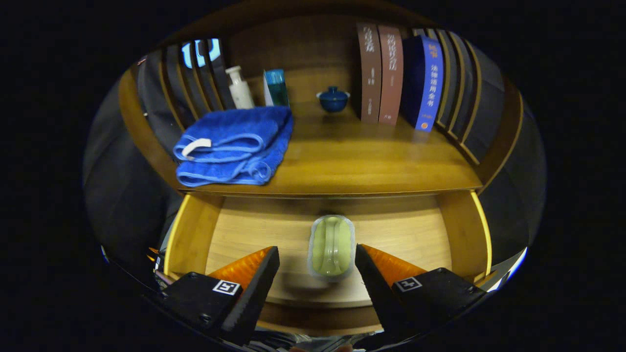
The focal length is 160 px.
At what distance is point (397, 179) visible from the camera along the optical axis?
0.649ft

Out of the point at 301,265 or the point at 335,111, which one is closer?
the point at 301,265

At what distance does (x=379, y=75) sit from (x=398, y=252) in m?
0.357

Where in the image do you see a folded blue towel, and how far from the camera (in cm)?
(234, 146), 20.5 cm

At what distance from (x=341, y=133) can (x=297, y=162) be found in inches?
4.55

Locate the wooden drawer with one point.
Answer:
(195, 234)

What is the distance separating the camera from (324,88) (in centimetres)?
37.7

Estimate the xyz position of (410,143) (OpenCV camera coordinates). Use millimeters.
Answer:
(173, -83, 251)

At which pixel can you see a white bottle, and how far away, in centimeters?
(239, 88), 27.6 centimeters

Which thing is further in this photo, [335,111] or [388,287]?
[335,111]

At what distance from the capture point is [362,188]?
196mm

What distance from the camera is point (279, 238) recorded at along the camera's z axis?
0.268 metres

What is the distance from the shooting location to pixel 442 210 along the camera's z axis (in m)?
0.252

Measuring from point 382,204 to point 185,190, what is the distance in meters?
0.379

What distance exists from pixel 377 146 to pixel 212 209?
1.158 feet

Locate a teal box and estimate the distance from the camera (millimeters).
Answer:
[275, 87], 278 millimeters

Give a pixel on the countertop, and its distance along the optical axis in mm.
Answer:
(352, 161), 233 mm

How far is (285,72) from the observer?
13.12 inches

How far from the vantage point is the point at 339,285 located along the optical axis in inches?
8.02

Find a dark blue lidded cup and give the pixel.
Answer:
(333,99)

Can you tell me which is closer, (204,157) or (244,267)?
(244,267)

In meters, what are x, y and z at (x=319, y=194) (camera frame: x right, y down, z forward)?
(0.004, 0.017, 0.199)

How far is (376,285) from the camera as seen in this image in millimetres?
84
